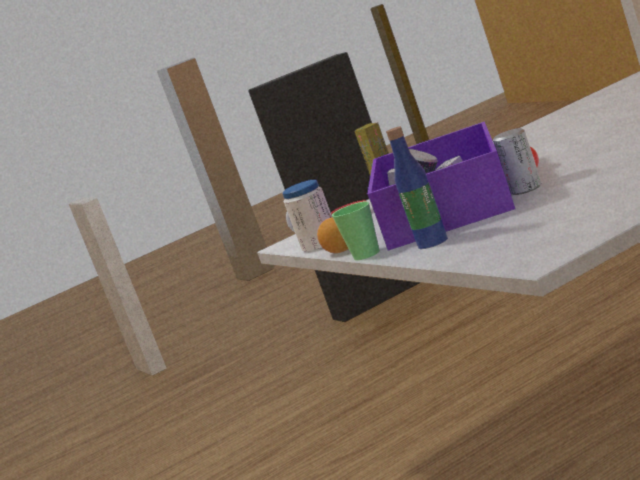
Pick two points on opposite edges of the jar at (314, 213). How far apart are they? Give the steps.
Real size ~ 8.1 cm
Edges: (292, 222), (328, 209)
Size in the image = sqrt((328 - 292)**2 + (222 - 209)**2) = 38 px
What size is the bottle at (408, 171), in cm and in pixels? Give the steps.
Real size ~ 23.4 cm
Edges: (393, 128), (434, 246)
Size in the image = sqrt((434 - 393)**2 + (246 - 128)**2) = 125 px
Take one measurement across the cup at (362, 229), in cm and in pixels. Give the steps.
Real size ~ 6.2 cm
Edges: (344, 238), (373, 224)
Size in the image = sqrt((373 - 344)**2 + (238 - 224)**2) = 32 px
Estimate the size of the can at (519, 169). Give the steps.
Real size ~ 13.0 cm
Edges: (507, 131), (527, 192)
Size in the image = sqrt((527 - 507)**2 + (192 - 131)**2) = 64 px
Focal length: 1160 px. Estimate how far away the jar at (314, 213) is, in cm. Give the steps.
Distance from the camera = focal length * real size / size in the image = 1160 * 8.1 / 38 = 247.3 cm
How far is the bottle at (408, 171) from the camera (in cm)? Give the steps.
Distance from the camera = focal length * real size / size in the image = 1160 * 23.4 / 125 = 217.2 cm
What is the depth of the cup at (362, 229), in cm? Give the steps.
Distance from the camera = focal length * real size / size in the image = 1160 * 6.2 / 32 = 224.8 cm
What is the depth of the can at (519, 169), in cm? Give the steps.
Distance from the camera = focal length * real size / size in the image = 1160 * 13.0 / 64 = 235.6 cm
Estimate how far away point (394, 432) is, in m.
3.054
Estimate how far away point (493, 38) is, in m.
7.410
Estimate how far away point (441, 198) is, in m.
2.239
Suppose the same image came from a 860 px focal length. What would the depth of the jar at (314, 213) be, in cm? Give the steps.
Distance from the camera = focal length * real size / size in the image = 860 * 8.1 / 38 = 183.3 cm
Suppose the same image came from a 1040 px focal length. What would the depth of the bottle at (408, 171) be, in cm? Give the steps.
Distance from the camera = focal length * real size / size in the image = 1040 * 23.4 / 125 = 194.7 cm
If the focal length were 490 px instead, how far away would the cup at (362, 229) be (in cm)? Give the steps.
Distance from the camera = focal length * real size / size in the image = 490 * 6.2 / 32 = 94.9 cm
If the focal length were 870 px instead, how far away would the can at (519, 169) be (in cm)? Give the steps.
Distance from the camera = focal length * real size / size in the image = 870 * 13.0 / 64 = 176.7 cm
